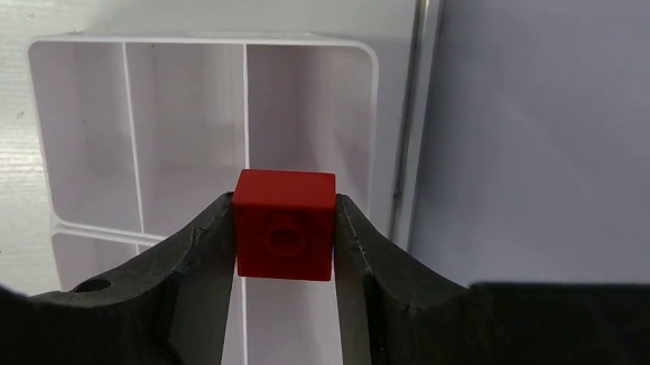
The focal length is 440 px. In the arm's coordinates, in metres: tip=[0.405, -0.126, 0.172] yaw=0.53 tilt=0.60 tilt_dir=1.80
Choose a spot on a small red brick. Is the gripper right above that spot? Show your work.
Small red brick: at (282, 225)
Going straight down, the gripper lands at: (284, 203)
Gap right in the image: about -0.003 m
Gap up in the image: about -0.001 m
Image right, in the arm's axes = (cos(yaw), sin(yaw)) = (cos(0.53), sin(0.53)) = (0.863, 0.506)
Image up, in the arm's axes = (-sin(yaw), cos(yaw)) = (-0.506, 0.863)
Move = gap right * image right + gap up * image up = -0.003 * (0.863, 0.506) + (-0.001) * (-0.506, 0.863) = (-0.002, -0.002) m
Target = tip + move = (0.405, -0.126) + (-0.002, -0.002) = (0.403, -0.128) m
Length of the move = sqrt((-0.002)^2 + (-0.002)^2) = 0.003 m
Lined up (within 0.02 m)? 0.003 < 0.02, so yes
